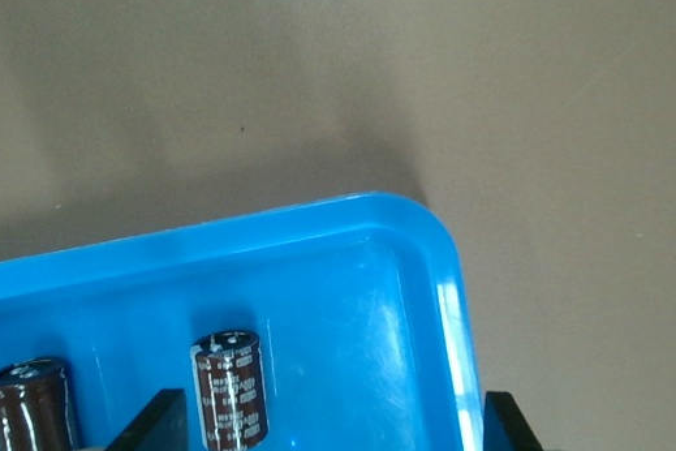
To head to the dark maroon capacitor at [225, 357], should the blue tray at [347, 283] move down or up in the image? Down
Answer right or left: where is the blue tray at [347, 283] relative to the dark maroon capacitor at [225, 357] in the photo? Right
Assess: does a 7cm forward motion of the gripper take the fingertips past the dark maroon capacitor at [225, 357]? Yes
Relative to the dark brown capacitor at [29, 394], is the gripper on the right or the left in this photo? Right
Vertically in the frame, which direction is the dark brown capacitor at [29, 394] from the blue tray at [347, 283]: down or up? Down
